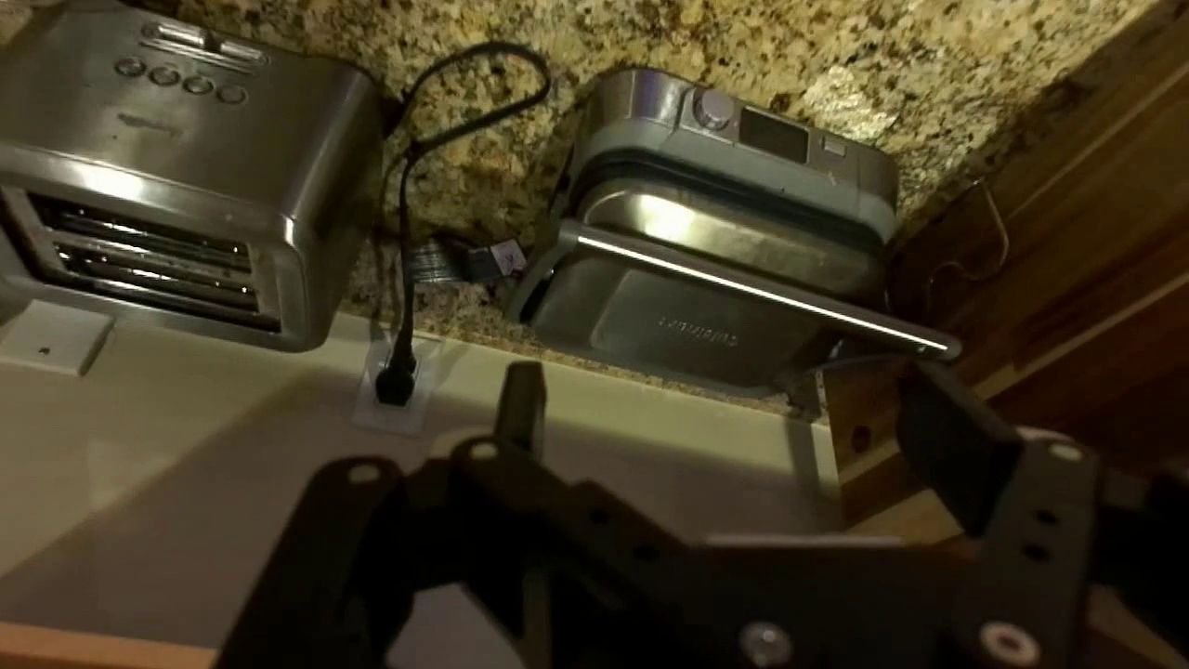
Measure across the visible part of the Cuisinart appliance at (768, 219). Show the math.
True size ~ 26.6 cm
Edge pixels: (711, 386), (802, 125)
Size in pixels = sqrt((802 - 711)**2 + (386 - 125)**2) = 276 px
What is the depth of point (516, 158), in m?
0.666
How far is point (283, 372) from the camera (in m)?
0.669
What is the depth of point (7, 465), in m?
0.553
